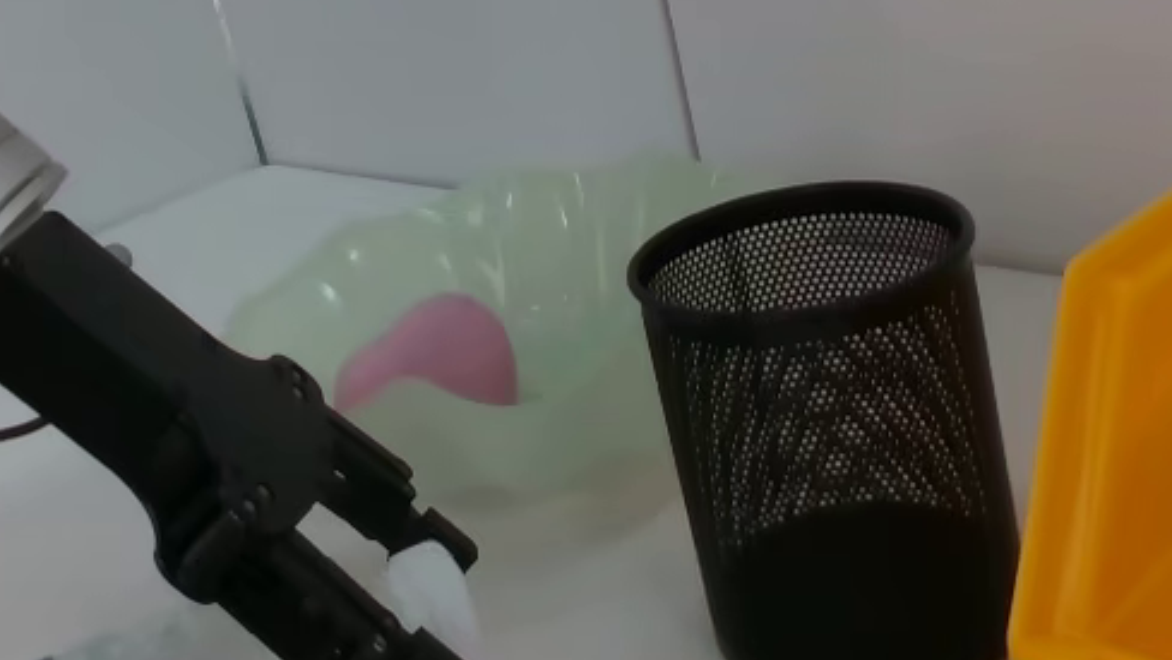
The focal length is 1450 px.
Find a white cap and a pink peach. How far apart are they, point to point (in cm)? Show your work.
White cap: at (435, 596), depth: about 34.5 cm
Pink peach: at (431, 349), depth: about 49.8 cm
Offset across the image: about 3.6 cm
Depth offset = 49.8 - 34.5 = 15.3 cm
Distance = sqrt(offset across the image^2 + depth offset^2) = sqrt(3.6^2 + 15.3^2) = 15.7 cm
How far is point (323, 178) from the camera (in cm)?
93.7
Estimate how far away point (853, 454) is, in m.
0.322
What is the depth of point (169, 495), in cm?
32.0
